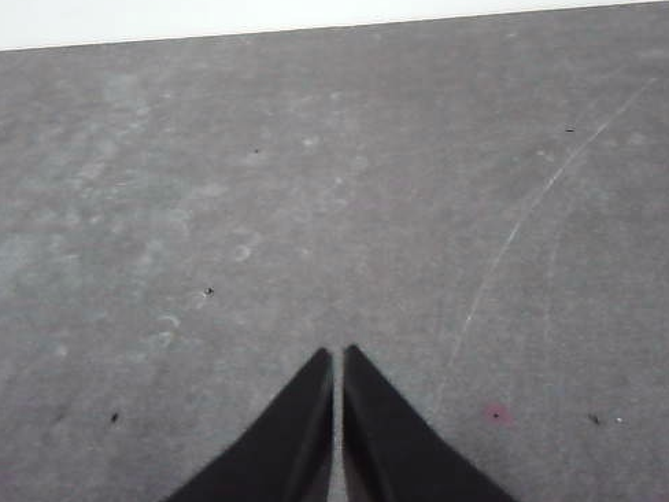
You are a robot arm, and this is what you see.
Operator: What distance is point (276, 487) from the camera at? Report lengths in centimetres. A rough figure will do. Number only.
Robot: 8
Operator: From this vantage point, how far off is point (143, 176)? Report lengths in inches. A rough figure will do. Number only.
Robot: 17
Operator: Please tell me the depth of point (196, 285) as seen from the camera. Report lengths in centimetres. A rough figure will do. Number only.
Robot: 33
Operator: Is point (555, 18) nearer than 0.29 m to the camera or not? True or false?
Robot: False.
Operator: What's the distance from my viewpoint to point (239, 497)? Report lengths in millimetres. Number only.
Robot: 74
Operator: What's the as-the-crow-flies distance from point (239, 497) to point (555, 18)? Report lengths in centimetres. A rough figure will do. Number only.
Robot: 68
